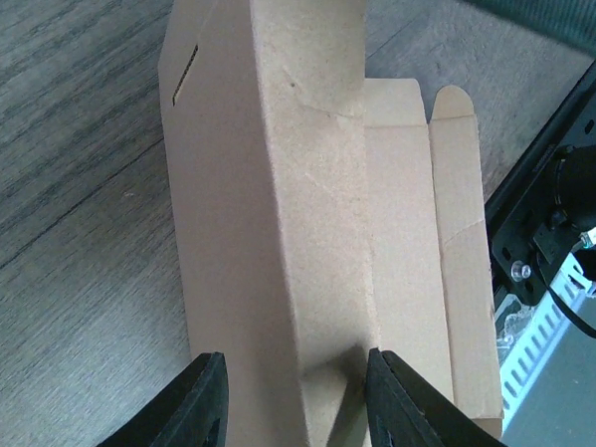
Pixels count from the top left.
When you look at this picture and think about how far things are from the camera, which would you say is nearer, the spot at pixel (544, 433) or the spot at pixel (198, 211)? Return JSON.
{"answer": "spot at pixel (198, 211)"}
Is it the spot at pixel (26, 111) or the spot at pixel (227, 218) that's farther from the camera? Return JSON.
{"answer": "spot at pixel (26, 111)"}
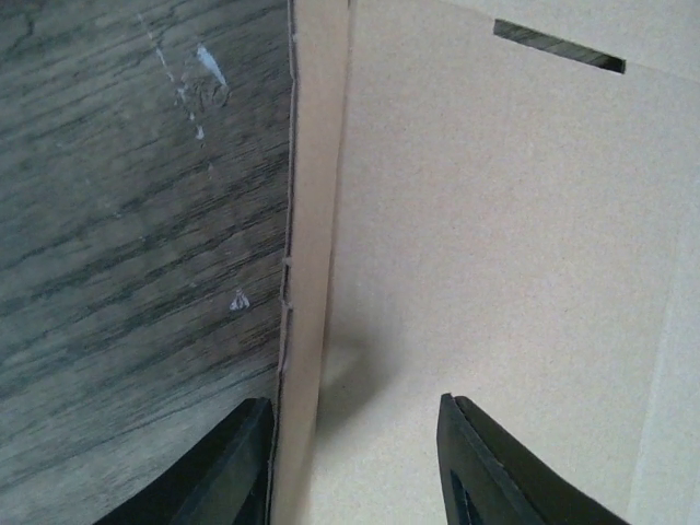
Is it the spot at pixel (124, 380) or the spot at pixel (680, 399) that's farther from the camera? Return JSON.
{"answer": "spot at pixel (680, 399)"}
